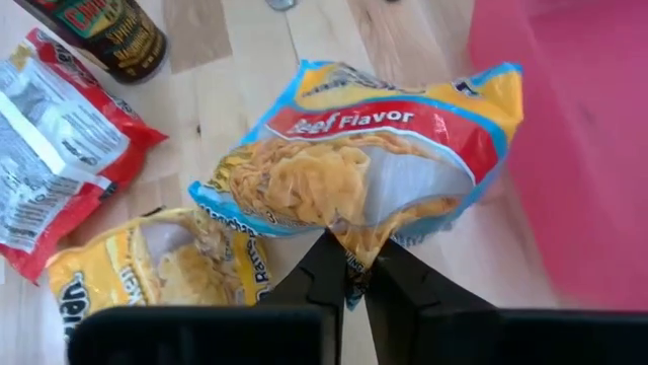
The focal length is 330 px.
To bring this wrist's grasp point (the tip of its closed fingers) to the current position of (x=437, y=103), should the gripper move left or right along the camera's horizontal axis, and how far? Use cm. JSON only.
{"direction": "right", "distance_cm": 2.6}

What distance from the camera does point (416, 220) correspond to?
0.09m

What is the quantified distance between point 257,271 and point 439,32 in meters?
0.18

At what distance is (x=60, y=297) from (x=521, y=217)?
246mm

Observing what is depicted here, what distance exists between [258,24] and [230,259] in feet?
0.55

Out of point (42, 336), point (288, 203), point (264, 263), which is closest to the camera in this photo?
point (288, 203)

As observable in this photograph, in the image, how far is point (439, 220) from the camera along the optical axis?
0.332 ft

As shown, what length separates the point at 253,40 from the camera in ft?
0.76

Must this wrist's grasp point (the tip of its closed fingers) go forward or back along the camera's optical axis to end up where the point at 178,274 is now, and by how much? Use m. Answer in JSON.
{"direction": "forward", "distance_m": 0.048}

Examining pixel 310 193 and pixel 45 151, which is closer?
pixel 310 193

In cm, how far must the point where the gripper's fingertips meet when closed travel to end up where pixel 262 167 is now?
4.1

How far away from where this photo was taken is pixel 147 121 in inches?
8.97

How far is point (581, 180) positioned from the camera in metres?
0.18

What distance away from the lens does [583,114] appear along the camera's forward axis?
186mm

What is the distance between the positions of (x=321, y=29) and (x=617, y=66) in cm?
17.9

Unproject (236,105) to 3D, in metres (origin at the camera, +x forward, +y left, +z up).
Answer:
(0.220, 0.059, 0.053)

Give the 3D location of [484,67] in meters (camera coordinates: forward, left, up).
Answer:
(0.198, -0.097, 0.071)

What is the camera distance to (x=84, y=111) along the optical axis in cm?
19.8

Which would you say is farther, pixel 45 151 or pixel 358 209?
pixel 45 151

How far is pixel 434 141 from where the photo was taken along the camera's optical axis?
0.314 feet

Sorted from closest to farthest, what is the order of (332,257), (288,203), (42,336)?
(332,257), (288,203), (42,336)

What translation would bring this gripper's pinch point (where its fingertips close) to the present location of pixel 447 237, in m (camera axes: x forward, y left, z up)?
(0.070, -0.056, -0.010)

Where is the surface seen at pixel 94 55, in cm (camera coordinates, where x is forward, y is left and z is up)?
(20.7, 14.5, 8.2)

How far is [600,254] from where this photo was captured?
0.17 meters

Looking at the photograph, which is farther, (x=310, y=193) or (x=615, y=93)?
(x=615, y=93)

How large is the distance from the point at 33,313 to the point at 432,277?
0.817 ft

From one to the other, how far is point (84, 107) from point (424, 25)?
22.0 centimetres
